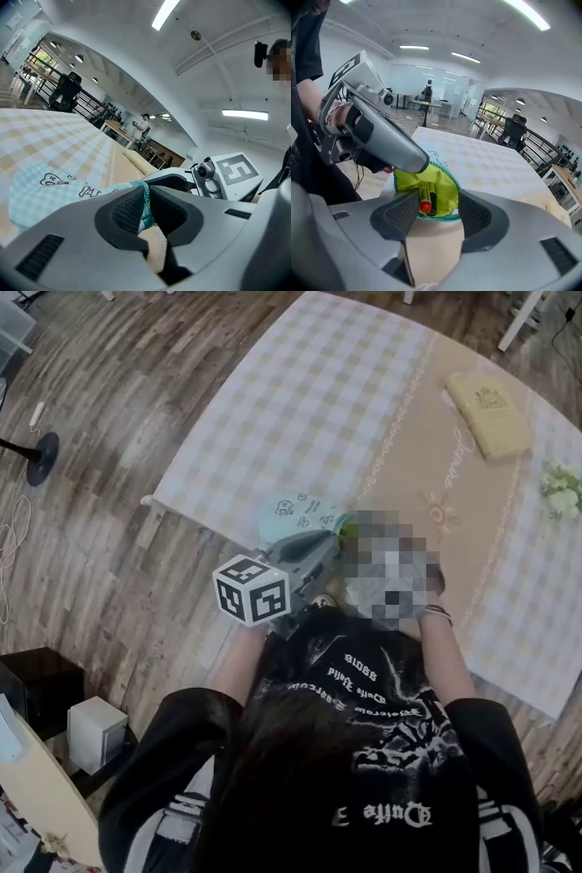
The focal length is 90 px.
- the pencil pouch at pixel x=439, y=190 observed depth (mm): 95
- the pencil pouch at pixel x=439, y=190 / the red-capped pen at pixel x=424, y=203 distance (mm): 29
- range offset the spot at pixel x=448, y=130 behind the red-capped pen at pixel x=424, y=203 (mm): 2820
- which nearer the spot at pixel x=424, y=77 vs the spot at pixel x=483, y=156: spot at pixel x=483, y=156
